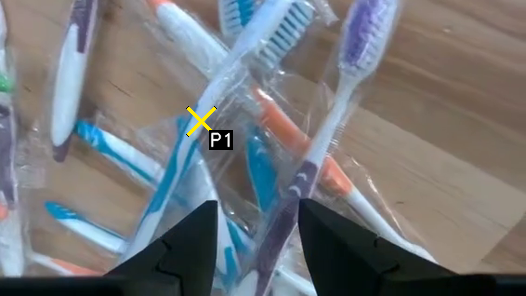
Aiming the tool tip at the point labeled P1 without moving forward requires 0.024 meters left and 0.027 meters up.
